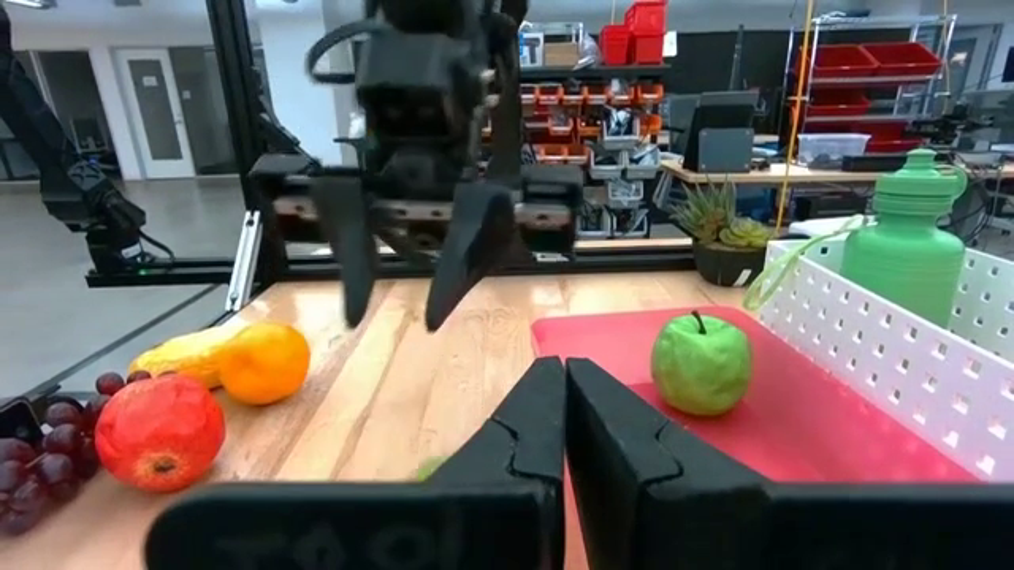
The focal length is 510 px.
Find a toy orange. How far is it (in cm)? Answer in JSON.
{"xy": [265, 358], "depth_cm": 42.7}
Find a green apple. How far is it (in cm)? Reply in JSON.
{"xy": [702, 347], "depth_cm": 38.4}
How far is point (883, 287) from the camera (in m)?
0.369
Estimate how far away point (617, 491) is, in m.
0.067
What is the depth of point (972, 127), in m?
2.464
